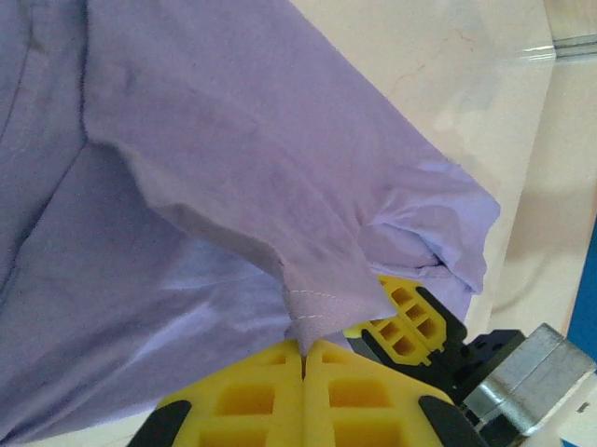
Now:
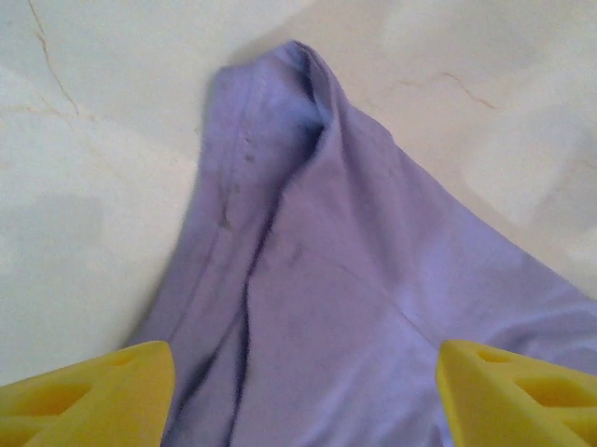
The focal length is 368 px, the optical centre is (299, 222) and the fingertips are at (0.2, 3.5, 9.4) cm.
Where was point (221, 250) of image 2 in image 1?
[36, 78]
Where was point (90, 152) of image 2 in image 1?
out of view
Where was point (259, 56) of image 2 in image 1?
out of view
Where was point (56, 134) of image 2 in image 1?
out of view
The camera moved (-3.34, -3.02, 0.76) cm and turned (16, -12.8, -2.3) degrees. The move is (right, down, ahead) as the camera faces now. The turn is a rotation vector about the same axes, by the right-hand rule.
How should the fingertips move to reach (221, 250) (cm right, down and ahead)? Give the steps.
Match in image 1: (36, 78)
Lens distortion: small
With the camera's turn undone = (36, 78) rotated by (-16, 12.8, 2.3) degrees = (159, 190)
Shift in x = 159 - 221 = -62 px
Pixels from centre = 159 - 299 = -140 px
Depth = (focal length × move right - pixels from centre × move ahead) / shift = (368 × (-3.34) - (-140) × 0.76) / (-62) = (-1229.12 - (-106.4)) / (-62) = -1122.72 / (-62) = 18.1 cm
Right of the camera = (x - centre x) × depth / focal length = (221 - 299) × 18.1 / 368 = -3.8 cm
Down from the camera = (y - centre y) × depth / focal length = (250 - 222) × 18.1 / 368 = 1.4 cm
Offset = (right, down, depth) - fingertips = (-3.8, 1.4, 18.1) - (0.2, 3.5, 9.4) = (-4.0, -2.1, 8.7) cm
Is that point where the fingertips would close? no
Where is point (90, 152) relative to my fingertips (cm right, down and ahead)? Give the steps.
Match in image 1: out of view, so can't triangulate
Depth by eye ≈ 14.6 cm
Right of the camera = (x - centre x) × depth / focal length = (90 - 299) × 14.6 / 368 = -8.3 cm
Down from the camera = (y - centre y) × depth / focal length = (152 - 222) × 14.6 / 368 = -2.8 cm
Offset = (right, down, depth) - fingertips = (-8.3, -2.8, 14.6) - (0.2, 3.5, 9.4) = (-8.5, -6.3, 5.2) cm
Is that point where the fingertips would close? no
